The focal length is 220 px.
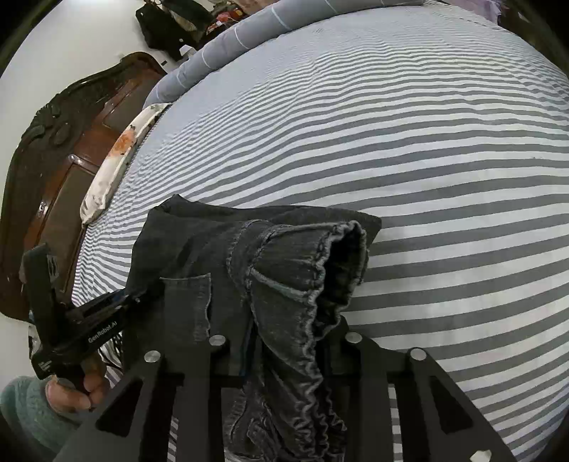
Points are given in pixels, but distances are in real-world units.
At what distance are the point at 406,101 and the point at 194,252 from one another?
260 millimetres

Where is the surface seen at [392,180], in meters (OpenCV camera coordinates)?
(0.079, -0.043, 0.140)

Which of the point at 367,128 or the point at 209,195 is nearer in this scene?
the point at 367,128

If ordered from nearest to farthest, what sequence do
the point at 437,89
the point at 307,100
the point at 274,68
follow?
the point at 437,89 → the point at 307,100 → the point at 274,68

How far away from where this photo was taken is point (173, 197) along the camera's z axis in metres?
0.263

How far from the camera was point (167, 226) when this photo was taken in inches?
8.79

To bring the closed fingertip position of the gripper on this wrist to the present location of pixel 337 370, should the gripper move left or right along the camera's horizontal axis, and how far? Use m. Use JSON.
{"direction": "right", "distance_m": 0.018}

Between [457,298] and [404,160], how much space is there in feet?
0.349

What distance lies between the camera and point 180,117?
547 millimetres

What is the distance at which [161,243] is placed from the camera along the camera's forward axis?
216mm

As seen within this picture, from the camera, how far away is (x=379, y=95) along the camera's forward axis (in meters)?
0.181

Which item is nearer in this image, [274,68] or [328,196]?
[328,196]

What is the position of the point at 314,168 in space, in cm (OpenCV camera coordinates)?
(2.8, -6.2, 18.1)

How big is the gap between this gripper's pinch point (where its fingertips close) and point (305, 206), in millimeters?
75

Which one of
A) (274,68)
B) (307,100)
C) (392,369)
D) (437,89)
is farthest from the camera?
(274,68)

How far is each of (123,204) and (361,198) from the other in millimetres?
603

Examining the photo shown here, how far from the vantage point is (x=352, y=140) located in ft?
0.568

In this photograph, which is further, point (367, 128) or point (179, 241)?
point (179, 241)

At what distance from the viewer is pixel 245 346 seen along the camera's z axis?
7.7 cm

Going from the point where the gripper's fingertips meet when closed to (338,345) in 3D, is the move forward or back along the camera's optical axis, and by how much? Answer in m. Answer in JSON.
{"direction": "back", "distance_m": 0.052}

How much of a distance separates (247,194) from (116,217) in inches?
19.71

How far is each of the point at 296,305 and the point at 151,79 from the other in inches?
77.31

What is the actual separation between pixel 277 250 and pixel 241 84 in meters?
0.478

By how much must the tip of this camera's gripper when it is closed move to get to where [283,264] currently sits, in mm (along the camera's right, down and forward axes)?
(0, -27, -39)

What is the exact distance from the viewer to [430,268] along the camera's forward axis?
106 mm

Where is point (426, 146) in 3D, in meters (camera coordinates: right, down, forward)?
(0.114, -0.074, 0.135)

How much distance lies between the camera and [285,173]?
0.196m
